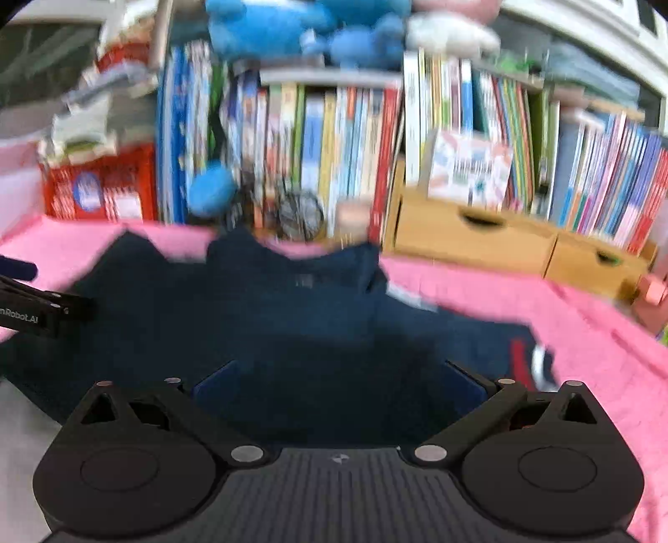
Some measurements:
* **point (x=431, y=199) distance from lens:** 37.5 cm
* **line length point (x=419, y=228) to point (x=431, y=199):** 4.1 cm
* **point (x=241, y=204) distance to camera:** 43.0 cm
* **depth of point (x=545, y=323):** 30.5 cm
* **front-most of point (x=419, y=228), point (x=371, y=530):** Point (x=371, y=530)
* **camera depth of point (x=571, y=385):** 7.5 cm
* **point (x=136, y=394) distance to camera:** 7.3 cm
